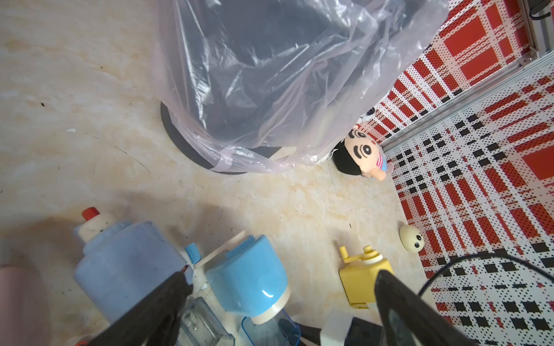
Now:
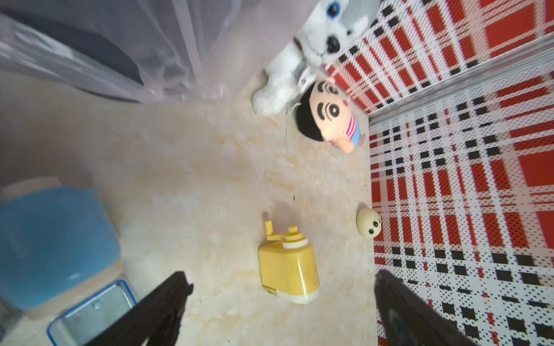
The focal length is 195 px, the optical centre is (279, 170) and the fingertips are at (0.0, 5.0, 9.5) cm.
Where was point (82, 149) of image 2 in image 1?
[224, 212]
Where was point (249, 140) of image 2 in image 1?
[309, 185]
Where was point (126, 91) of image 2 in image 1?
[269, 168]
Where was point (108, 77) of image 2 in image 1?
[263, 163]
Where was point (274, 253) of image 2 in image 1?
[357, 271]
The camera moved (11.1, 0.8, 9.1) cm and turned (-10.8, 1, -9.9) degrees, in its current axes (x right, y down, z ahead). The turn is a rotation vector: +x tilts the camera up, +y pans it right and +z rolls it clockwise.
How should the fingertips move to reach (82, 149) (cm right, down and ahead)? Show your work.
Same point in image 1: (224, 212)
Lens distortion: small
Corrected for the turn = (224, 212) rotated by (10.8, -1, 9.9) degrees = (218, 165)
Shift in x = 218 - 82 = 136 px
Pixels from centre = 218 - 279 = -61 px
Depth = (focal length * move right - pixels from centre * move ahead) / shift = (195 * 11.1 - (-61) * 9.1) / 136 = (2164.5 - (-555.1)) / 136 = 2719.6 / 136 = 20.0 cm
Right of the camera ≈ -20.4 cm
Down from the camera ≈ -2.0 cm
Offset = (right, down, depth) - fingertips = (-20.4, -2.0, 20.0) - (0.0, 5.0, 9.5) = (-20.4, -7.0, 10.5) cm
Between the fingers? no
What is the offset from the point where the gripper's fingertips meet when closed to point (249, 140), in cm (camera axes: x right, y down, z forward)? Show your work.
Same point in image 1: (309, 185)
Lens distortion: small
Corrected for the turn = (309, 185) rotated by (10.8, -1, 9.9) degrees = (306, 153)
Shift in x = 306 - 249 = 57 px
Pixels from centre = 306 - 279 = 27 px
Depth = (focal length * move right - pixels from centre * move ahead) / shift = (195 * 11.1 - 27 * 9.1) / 57 = (2164.5 - 245.7) / 57 = 1918.8 / 57 = 33.7 cm
Right of the camera ≈ -5.2 cm
Down from the camera ≈ -4.9 cm
Offset = (right, down, depth) - fingertips = (-5.2, -4.9, 33.7) - (0.0, 5.0, 9.5) = (-5.2, -9.9, 24.2) cm
Between the fingers? no
